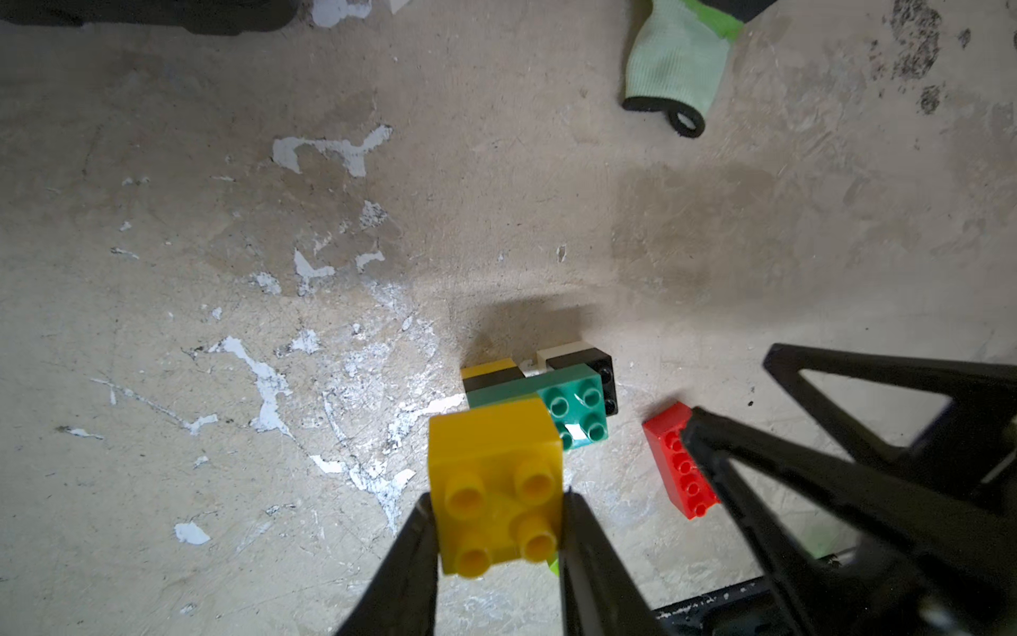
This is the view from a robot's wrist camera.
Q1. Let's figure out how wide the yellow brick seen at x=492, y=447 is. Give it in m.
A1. roughly 0.031 m

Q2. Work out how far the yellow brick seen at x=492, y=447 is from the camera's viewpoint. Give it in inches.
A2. I'd say 3.3 in.

